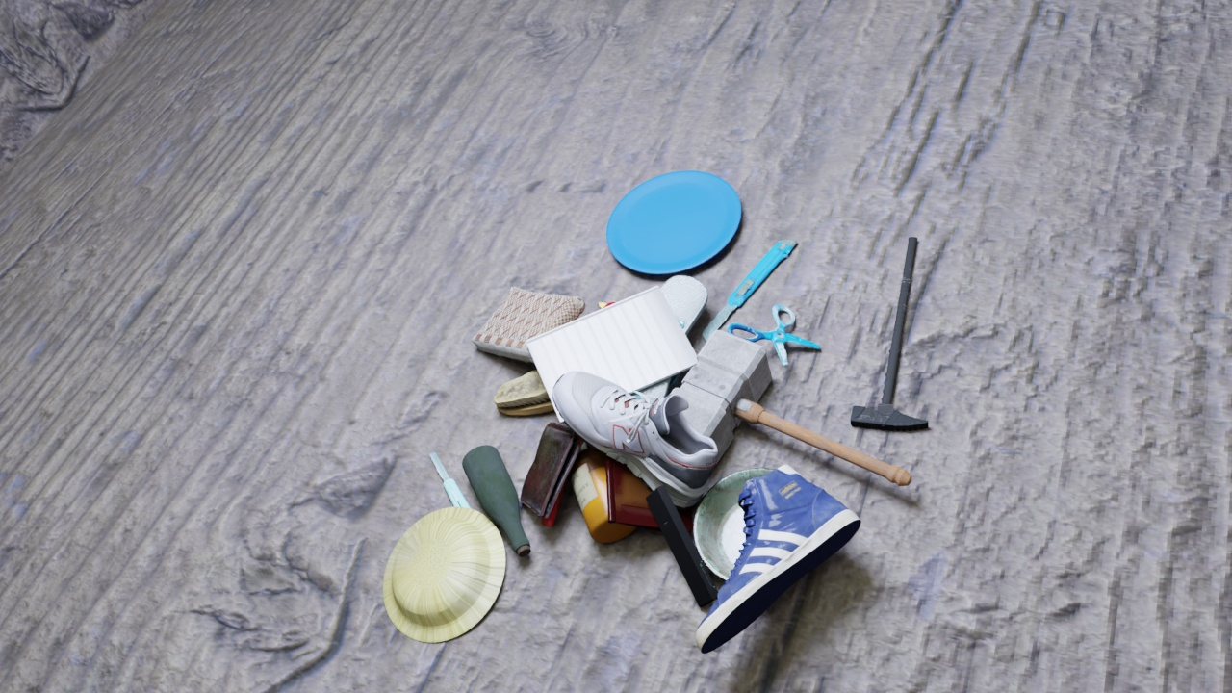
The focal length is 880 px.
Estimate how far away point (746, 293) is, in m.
1.323
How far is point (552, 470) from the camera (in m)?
1.174
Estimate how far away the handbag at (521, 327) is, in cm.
136.6
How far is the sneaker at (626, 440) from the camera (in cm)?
110.8
